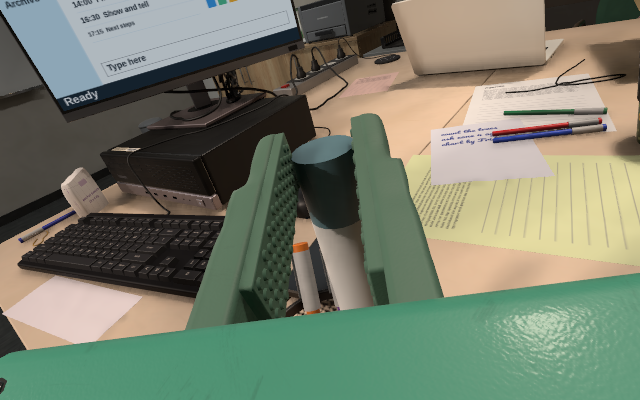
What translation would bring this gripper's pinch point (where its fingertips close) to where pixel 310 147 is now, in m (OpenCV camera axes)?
(-0.005, 0.008, -0.009)

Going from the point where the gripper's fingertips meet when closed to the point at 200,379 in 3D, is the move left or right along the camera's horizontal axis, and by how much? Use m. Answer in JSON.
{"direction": "left", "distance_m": 0.018}

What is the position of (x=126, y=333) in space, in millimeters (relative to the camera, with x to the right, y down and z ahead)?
(-212, 146, 375)

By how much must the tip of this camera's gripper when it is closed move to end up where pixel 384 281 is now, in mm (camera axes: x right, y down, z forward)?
(12, 46, -72)

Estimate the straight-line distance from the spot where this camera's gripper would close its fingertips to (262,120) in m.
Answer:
0.51

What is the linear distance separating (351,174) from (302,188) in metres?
0.02

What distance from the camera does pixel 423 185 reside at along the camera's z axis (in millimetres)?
485

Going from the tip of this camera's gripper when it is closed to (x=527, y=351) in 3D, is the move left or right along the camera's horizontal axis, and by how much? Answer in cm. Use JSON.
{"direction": "right", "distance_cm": 2.2}

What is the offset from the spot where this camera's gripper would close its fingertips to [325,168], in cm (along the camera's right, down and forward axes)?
(0.0, 1.8, -2.3)

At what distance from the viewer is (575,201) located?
0.38 meters

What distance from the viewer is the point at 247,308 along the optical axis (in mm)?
77

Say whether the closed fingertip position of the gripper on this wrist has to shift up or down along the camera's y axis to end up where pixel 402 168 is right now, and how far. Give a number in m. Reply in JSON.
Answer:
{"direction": "down", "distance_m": 0.020}

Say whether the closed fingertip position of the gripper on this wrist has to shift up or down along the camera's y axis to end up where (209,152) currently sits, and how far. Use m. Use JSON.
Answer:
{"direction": "up", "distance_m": 0.047}

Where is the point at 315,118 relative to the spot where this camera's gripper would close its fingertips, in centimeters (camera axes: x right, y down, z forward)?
(-1.3, -18.5, 75.3)

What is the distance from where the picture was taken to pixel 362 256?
142mm

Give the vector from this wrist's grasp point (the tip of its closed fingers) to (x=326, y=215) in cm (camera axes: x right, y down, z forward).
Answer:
(0.1, 3.5, -1.2)

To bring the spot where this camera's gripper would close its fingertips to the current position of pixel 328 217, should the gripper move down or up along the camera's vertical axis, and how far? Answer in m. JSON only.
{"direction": "down", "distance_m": 0.035}

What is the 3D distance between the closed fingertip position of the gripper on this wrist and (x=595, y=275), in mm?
295

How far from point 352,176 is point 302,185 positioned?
0.02 meters

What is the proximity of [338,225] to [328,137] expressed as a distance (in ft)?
0.12
